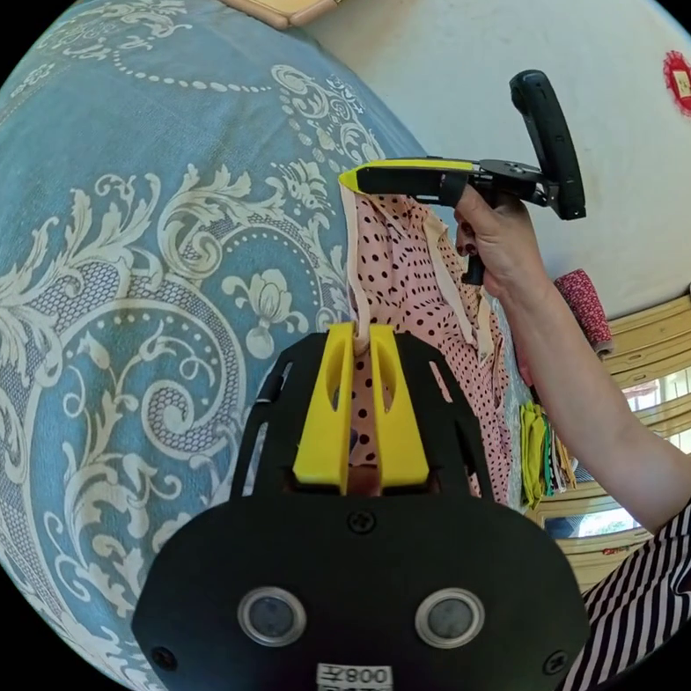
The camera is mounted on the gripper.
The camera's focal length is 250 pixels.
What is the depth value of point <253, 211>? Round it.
~6 in

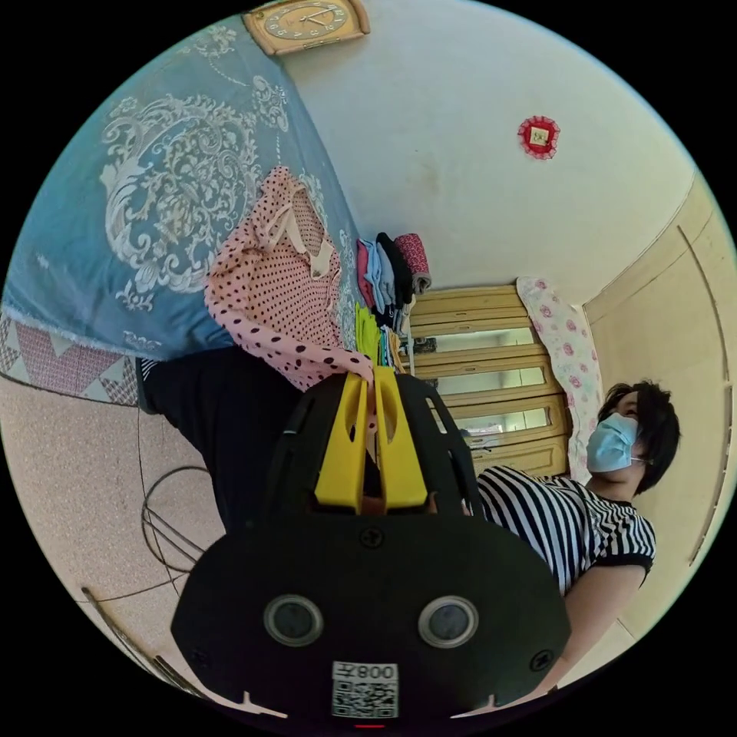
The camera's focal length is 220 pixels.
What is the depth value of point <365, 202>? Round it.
~40 in

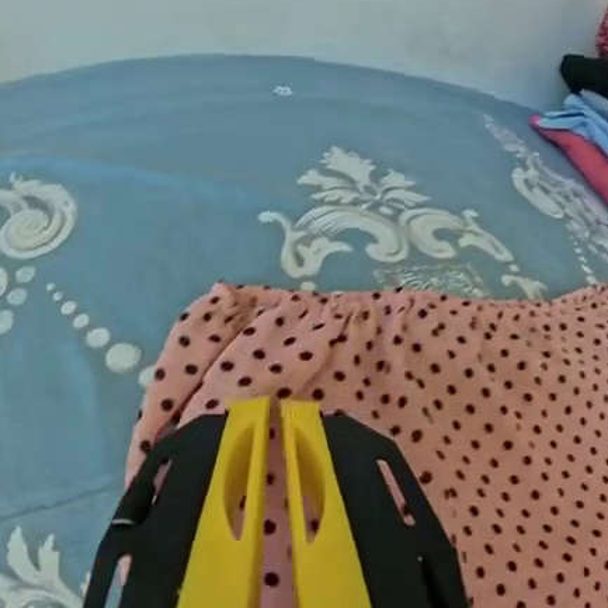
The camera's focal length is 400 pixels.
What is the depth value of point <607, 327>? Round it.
~13 in

